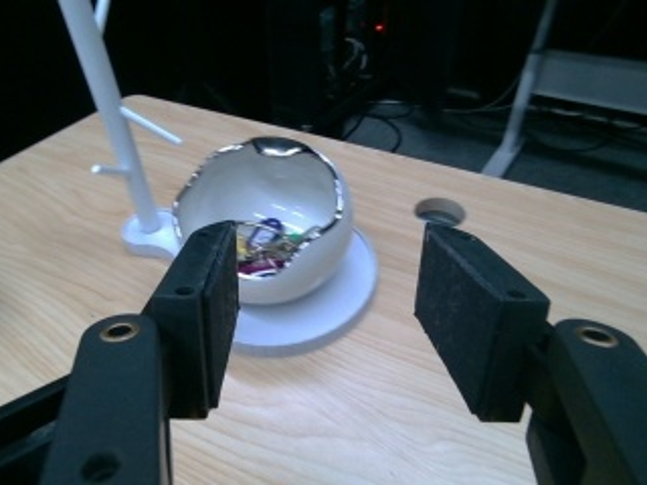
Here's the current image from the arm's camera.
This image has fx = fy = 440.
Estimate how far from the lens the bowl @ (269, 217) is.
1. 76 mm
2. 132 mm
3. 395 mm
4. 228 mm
3
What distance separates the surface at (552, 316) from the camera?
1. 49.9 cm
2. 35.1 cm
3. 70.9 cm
2
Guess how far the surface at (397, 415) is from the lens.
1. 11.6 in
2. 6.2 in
1
